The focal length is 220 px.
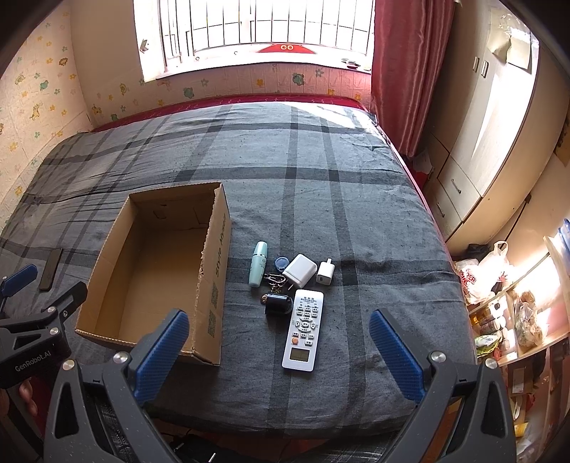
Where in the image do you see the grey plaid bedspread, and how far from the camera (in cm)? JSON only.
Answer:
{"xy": [321, 178], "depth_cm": 54.8}

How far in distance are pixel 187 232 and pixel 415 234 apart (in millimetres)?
503

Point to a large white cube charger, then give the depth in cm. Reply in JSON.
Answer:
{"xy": [301, 271], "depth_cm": 37.2}

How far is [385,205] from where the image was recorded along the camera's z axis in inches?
19.16

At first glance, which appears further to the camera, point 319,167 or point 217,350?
point 319,167

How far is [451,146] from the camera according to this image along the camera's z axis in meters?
0.855

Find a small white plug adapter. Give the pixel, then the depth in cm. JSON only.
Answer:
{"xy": [325, 273], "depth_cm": 36.9}

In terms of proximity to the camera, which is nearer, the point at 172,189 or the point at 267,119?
the point at 172,189

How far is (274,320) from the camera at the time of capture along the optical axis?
340 millimetres

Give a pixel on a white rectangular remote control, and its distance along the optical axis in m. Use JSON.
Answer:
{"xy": [304, 329], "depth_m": 0.316}

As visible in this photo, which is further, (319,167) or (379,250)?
(319,167)

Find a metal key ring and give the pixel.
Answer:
[275,280]

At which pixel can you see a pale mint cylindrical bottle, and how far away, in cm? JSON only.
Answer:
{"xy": [257, 264], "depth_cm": 38.3}

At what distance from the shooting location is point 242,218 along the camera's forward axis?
467 millimetres

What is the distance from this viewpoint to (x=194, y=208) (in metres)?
0.412

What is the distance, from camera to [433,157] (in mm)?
1043

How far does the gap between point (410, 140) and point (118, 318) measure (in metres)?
1.514

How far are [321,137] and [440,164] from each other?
2.874 ft

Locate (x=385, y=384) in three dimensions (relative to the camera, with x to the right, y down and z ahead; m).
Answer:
(0.162, 0.212, 0.262)

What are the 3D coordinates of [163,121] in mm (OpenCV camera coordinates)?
(-554, -594, 803)

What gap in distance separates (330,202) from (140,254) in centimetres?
44.7

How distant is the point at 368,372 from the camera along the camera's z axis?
277 mm

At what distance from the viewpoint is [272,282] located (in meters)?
0.381
